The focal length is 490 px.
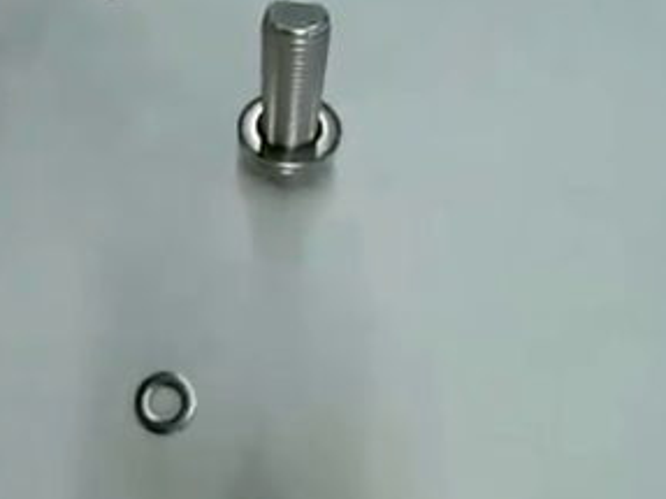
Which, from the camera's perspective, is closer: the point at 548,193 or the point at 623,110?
the point at 548,193

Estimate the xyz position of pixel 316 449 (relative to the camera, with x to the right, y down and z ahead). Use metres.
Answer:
(-0.004, 0.060, 0.140)

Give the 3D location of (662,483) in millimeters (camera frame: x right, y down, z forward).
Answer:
(139, 83, 150)

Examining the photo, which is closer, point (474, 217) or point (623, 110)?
point (474, 217)

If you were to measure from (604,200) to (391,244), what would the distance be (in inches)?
4.45

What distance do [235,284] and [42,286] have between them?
0.069 meters

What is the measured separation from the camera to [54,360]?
14.0cm

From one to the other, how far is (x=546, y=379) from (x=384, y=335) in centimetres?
6.3

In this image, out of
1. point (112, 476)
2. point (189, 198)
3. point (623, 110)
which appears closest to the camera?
point (112, 476)

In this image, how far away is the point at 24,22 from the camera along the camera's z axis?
219 mm

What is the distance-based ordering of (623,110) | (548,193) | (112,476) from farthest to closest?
(623,110)
(548,193)
(112,476)

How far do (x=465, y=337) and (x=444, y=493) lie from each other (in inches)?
2.07

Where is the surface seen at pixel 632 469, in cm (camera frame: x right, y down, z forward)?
(12.0, 7.6, 15.1)

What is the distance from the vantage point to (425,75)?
22.1 cm

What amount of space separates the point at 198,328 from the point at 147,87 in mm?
115

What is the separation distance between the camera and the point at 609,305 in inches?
7.10

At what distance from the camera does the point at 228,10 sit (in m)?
0.228

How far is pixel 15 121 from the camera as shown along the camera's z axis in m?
0.184

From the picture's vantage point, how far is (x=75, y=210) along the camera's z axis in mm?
166

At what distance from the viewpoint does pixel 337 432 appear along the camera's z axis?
14.3 centimetres

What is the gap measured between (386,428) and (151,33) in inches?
8.09

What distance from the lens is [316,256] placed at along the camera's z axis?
17.0 centimetres
